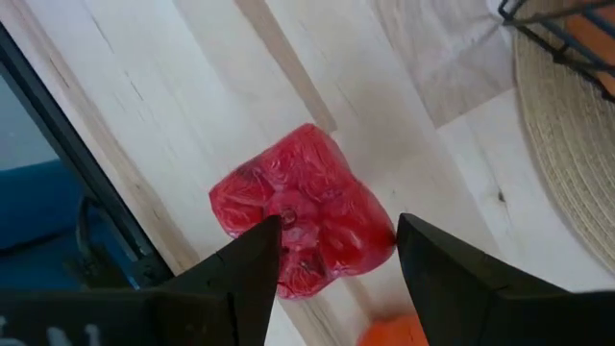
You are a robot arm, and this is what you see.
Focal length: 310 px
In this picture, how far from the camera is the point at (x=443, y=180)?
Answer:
16.5 cm
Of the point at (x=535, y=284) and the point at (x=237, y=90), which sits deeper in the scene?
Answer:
the point at (x=237, y=90)
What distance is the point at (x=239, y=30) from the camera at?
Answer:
16.5 cm
